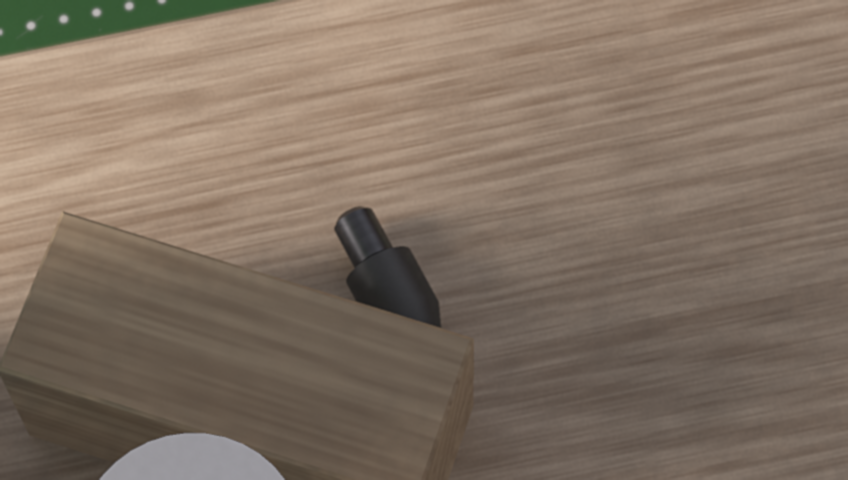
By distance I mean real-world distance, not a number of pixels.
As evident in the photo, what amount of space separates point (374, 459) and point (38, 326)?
76 millimetres

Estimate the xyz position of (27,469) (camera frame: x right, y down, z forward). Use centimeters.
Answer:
(-8.7, 5.1, 60.9)

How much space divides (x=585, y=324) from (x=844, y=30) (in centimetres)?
9.6

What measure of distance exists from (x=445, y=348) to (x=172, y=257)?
61 mm

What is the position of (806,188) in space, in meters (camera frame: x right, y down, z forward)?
(0.087, -0.012, 0.631)

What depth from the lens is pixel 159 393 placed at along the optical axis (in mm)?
566

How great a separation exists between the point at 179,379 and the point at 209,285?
21 millimetres

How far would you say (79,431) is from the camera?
1.946ft

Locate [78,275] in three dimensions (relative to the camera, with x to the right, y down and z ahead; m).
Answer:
(-0.072, 0.007, 0.575)

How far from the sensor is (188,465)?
14.49 inches

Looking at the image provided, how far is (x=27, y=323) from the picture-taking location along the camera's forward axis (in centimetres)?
57.2

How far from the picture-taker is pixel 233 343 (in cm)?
56.9

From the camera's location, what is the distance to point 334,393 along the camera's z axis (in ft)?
1.854

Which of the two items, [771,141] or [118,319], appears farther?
[771,141]

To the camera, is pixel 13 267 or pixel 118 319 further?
pixel 13 267

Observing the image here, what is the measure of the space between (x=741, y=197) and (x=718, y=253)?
0.015 metres

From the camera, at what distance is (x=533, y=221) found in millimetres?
629

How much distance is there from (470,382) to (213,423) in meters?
0.060

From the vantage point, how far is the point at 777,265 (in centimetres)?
62.4

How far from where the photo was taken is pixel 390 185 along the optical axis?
63.2 centimetres
